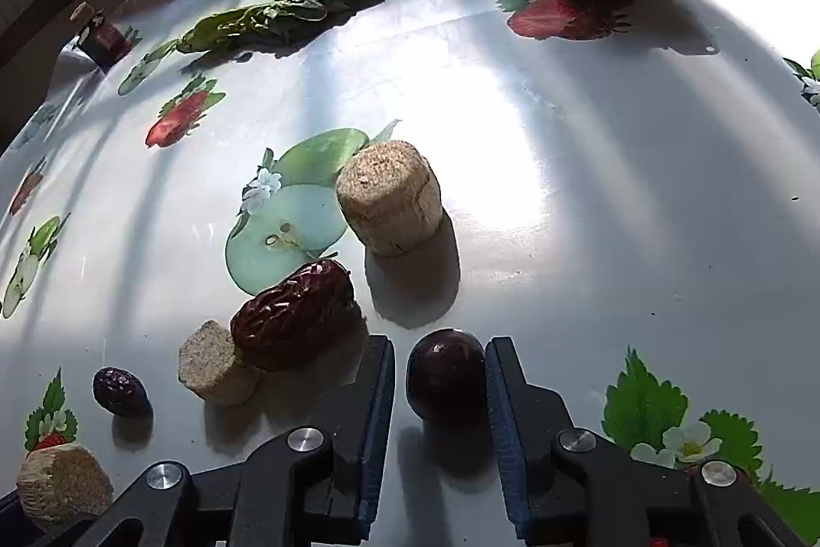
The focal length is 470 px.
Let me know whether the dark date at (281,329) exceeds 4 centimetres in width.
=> No
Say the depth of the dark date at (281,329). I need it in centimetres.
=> About 13.6 centimetres
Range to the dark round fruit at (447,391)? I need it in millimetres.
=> About 116 millimetres
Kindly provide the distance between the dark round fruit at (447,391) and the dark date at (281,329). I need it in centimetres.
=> About 5.5 centimetres
